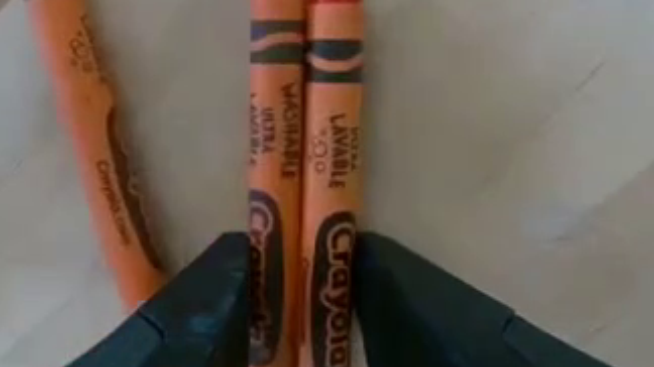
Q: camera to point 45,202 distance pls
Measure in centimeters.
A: 10.6
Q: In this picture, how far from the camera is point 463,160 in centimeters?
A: 10.5
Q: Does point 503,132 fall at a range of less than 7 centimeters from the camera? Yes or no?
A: no
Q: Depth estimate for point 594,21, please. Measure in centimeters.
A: 10.0
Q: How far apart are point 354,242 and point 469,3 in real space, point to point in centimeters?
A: 4.0
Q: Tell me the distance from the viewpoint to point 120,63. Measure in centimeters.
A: 10.1
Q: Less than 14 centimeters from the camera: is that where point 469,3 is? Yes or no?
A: yes
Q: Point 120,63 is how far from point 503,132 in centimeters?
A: 6.1
